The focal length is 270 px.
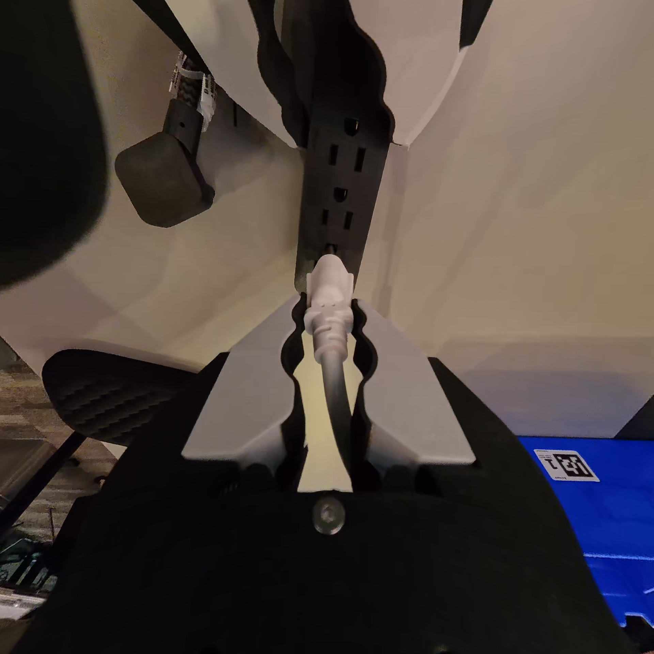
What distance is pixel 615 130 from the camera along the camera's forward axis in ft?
0.455

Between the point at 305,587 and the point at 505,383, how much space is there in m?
0.259

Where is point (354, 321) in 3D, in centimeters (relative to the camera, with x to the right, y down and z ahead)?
(1.3, -0.2, 12.6)

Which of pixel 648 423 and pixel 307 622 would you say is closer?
pixel 307 622

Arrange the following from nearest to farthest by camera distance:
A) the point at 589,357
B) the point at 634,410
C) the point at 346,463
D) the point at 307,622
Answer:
the point at 307,622
the point at 346,463
the point at 589,357
the point at 634,410

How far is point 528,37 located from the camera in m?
0.122

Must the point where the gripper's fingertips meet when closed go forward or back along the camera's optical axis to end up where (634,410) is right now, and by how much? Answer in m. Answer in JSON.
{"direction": "forward", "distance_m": 0.101}

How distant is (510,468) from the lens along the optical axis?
2.43 inches

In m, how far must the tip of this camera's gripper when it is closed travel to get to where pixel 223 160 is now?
0.100

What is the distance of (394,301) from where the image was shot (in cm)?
20.2

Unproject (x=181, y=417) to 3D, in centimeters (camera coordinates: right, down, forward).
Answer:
(-3.8, 2.4, 7.2)

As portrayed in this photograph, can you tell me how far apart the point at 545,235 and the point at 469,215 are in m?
0.051

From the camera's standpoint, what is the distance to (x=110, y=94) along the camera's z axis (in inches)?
5.56

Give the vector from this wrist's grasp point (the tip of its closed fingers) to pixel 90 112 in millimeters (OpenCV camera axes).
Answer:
(-29, -11, -119)

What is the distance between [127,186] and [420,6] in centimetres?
12.7

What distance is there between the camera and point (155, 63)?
0.133m

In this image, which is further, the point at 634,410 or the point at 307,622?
the point at 634,410

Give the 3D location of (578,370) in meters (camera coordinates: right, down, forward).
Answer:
(0.211, 0.036, 0.230)

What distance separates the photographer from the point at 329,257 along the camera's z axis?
13.8 cm

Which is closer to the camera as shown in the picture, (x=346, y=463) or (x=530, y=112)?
(x=346, y=463)

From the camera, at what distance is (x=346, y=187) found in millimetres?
138

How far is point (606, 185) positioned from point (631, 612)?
1.550 feet

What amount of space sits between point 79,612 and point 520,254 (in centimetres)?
23.0

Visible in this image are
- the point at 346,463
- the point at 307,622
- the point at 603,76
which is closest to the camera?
the point at 307,622

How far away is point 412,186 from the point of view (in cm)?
15.8

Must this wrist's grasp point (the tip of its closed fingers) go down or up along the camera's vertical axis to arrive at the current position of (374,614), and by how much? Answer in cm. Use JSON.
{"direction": "down", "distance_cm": 5.6}

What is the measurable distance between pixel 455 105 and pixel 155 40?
147 mm
